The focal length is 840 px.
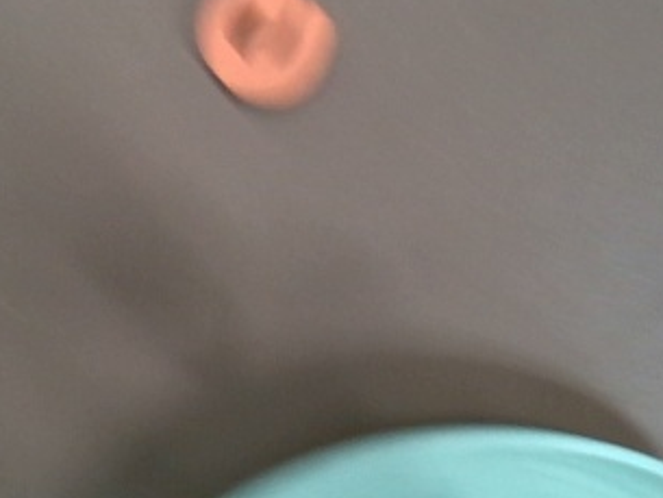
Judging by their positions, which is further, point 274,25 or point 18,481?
point 18,481

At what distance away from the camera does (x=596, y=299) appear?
211mm

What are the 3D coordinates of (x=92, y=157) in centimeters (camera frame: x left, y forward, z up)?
(5.4, 18.6, 2.1)

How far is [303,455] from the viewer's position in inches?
8.28

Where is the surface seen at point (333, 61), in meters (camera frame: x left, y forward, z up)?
(0.000, 0.188, 0.042)

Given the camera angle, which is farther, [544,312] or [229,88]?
[544,312]

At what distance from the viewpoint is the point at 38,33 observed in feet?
0.581

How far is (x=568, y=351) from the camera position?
0.701ft

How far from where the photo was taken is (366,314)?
0.204 meters

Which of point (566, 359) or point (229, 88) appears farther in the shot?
point (566, 359)

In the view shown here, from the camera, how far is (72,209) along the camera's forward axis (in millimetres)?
188

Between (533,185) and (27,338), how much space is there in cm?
12.4

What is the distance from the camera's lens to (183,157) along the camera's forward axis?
0.189 metres

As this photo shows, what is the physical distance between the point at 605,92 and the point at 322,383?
9.5cm

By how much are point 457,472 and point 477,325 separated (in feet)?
0.121

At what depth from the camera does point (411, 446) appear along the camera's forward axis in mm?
198

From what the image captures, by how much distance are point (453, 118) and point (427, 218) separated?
0.024 m

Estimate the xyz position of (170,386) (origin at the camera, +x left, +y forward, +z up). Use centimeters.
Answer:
(3.9, 20.1, -3.3)

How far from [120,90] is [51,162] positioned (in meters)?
0.023

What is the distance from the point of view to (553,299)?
210 mm

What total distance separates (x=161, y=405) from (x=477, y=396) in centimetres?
7.8
